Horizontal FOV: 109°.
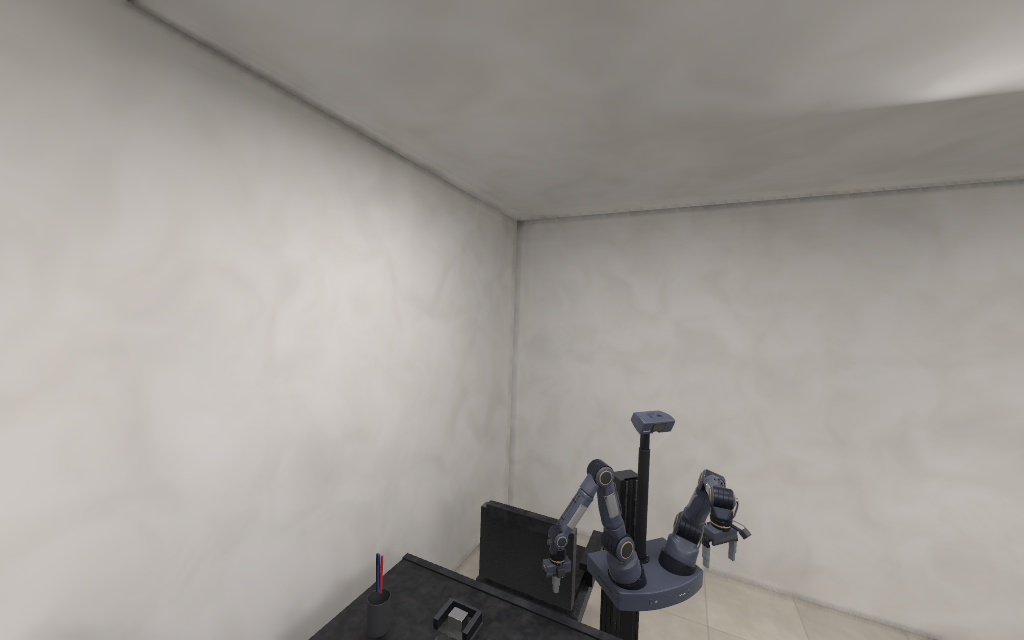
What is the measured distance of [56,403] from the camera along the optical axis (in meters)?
1.023

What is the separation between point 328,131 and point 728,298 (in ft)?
9.681

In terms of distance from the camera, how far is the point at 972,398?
7.694ft

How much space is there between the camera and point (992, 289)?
7.555 ft

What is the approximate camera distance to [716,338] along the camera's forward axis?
295.8 centimetres

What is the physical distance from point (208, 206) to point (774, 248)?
3.432 meters

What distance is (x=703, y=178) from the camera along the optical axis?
2.404m

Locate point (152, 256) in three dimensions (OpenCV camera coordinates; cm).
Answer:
(-117.5, -20.7, 119.4)

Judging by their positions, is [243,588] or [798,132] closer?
[243,588]

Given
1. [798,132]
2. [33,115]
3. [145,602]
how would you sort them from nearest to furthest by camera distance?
1. [33,115]
2. [145,602]
3. [798,132]

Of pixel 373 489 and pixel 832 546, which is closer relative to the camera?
pixel 373 489

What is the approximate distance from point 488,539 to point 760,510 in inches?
87.64

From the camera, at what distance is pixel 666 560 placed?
1.699 metres

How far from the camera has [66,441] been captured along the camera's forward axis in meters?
1.043

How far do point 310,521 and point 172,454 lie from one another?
0.728 m

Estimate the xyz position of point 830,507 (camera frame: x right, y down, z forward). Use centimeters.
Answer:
(231.7, 136.4, 265.8)

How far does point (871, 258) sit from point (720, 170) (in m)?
1.343

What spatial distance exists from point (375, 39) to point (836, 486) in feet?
12.503

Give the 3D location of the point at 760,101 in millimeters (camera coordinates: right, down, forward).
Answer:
(1040, -915, 1530)

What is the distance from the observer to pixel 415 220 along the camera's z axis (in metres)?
2.331

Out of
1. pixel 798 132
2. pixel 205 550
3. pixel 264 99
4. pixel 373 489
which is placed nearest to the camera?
pixel 205 550

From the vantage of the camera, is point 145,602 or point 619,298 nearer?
point 145,602

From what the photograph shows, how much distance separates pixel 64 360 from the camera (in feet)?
3.391
